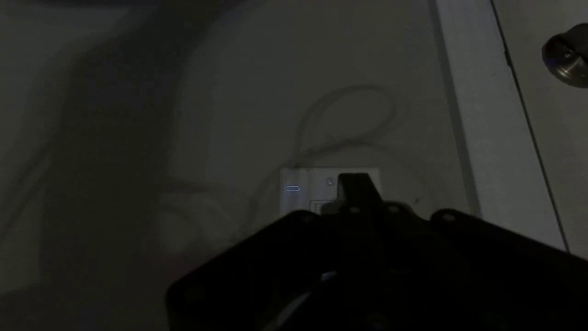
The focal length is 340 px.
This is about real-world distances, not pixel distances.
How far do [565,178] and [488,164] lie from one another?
0.07 m

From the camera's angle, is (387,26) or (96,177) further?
(387,26)

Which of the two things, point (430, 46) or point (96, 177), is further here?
point (430, 46)

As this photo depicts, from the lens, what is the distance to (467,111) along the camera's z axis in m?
0.30

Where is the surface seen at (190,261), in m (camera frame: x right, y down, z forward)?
(-0.077, 0.069, 0.246)

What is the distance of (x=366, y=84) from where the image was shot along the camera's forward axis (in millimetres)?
307

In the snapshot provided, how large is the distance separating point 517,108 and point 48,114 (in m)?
0.41

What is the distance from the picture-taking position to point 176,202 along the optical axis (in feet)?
0.87

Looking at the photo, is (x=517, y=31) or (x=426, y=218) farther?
(x=517, y=31)

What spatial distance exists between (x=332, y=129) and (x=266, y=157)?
6.1 cm

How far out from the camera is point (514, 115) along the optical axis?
29.7 centimetres

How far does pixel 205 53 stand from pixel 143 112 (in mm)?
82

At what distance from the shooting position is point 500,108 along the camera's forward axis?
0.30 m

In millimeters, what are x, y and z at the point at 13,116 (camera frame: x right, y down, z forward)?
(-249, -44, 297)

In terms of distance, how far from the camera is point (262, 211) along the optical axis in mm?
259

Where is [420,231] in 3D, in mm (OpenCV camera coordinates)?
(39, 20, 107)

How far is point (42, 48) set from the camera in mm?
325

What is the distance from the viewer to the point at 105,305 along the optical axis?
0.771 ft

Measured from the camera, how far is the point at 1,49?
12.79 inches

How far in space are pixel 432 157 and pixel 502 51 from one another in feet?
0.46

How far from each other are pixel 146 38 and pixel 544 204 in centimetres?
38.1
